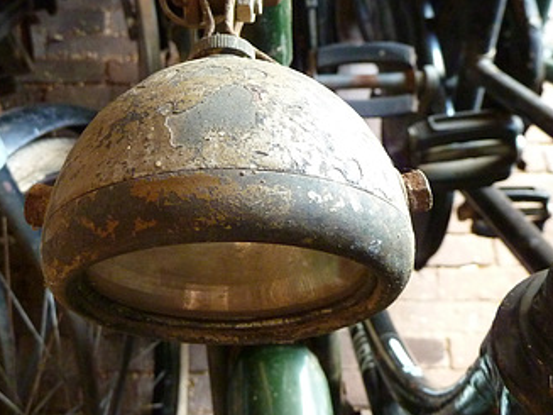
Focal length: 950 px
Prompt: Let me know whether the rusty chrome lamp housing is farther from the camera than 22 in. Write 1 for yes and 0 for no.
Response: 0

Prompt: Let me know whether point (51, 410) is farther from the camera than 60 in. Write 1 for yes and 0 for no.
Response: 0

Prompt: Let me know whether point (112, 51) is farther from the camera than 70 in. Write 1 for yes and 0 for no.
Response: 0

